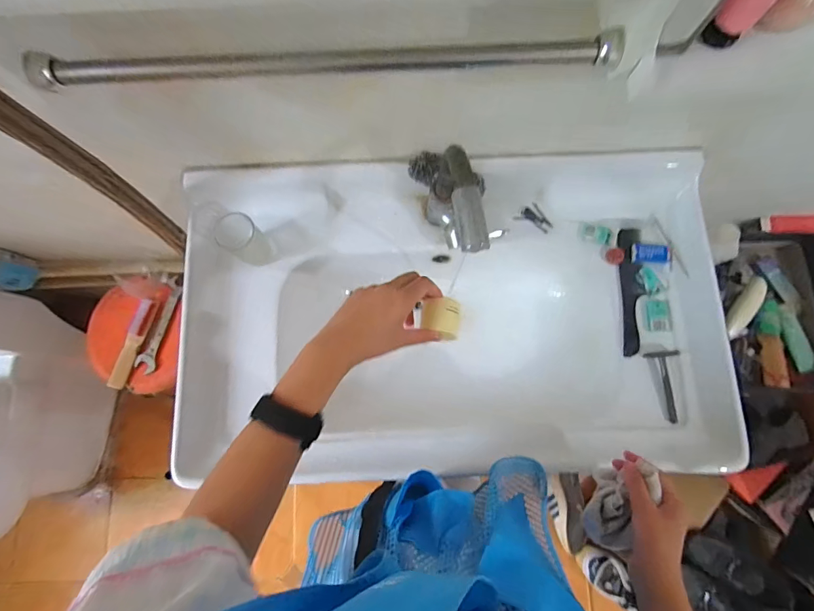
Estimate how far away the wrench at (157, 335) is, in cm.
93.9
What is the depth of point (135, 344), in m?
0.90
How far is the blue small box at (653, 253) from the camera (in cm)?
63.2
